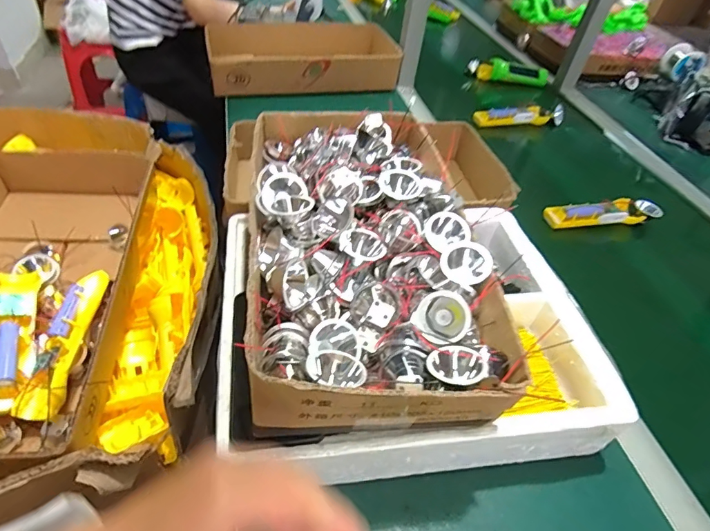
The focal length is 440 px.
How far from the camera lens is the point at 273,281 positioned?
37.9 cm

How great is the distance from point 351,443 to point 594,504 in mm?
255

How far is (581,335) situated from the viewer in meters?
0.471

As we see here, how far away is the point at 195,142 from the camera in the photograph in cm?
161.3

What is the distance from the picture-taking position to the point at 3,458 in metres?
0.350

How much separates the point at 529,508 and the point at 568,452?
7.1 centimetres

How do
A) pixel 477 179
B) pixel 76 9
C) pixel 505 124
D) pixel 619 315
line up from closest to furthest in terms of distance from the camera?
pixel 477 179 < pixel 505 124 < pixel 619 315 < pixel 76 9

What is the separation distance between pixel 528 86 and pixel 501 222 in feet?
2.368

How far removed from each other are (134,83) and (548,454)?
5.080 feet

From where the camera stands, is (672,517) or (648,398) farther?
(648,398)

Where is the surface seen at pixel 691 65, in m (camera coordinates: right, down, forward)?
(0.763, -0.453, 1.025)

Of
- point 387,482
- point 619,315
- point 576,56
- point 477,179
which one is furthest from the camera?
point 619,315

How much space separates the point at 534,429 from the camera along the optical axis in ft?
1.276

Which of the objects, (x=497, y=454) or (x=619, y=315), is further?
(x=619, y=315)

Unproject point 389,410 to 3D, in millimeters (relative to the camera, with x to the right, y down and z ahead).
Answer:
(25, 108, 323)

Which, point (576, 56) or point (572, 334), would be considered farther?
point (576, 56)

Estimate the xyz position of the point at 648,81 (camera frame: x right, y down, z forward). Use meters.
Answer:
(0.740, -0.466, 1.135)

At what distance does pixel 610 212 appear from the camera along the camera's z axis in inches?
28.95

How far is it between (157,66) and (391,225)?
51.48 inches

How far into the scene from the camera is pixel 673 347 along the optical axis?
1122mm

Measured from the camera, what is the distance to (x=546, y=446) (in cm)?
41.9

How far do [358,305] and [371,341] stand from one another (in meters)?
0.043

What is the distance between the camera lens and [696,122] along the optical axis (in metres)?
0.932
